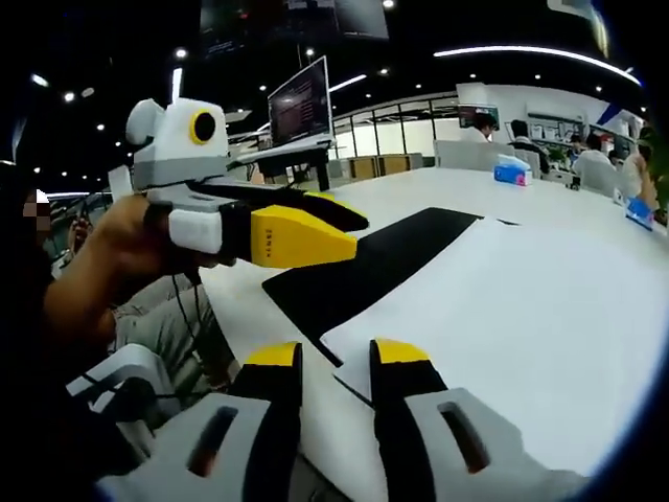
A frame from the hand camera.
Q1. How far back from the lens is the spot at (430, 300) (mm)? Leave out the unit.
A1. 149

Q2. Please give distance of the spot at (155, 173) from the spot at (493, 240). I need it in mm. Leave out the unit.
A2. 328

Q3. the depth at the spot at (384, 242) (mm)? Leave out the unit.
A3. 264

Q4. camera distance: the spot at (476, 179) less than the spot at (383, 273)? Reply YES or NO.
A4. NO.

Q5. Is the spot at (419, 147) nearer to the camera than the spot at (155, 173), or the other way round?
A5. spot at (155, 173)

Q6. How far away from the viewer does the spot at (493, 240) sit (mm)? Leave out the unit.
A6. 215

Q7. Determine the distance from the spot at (383, 273) to the spot at (476, 179). I need it in mm. Leave out the unit.
A7. 704

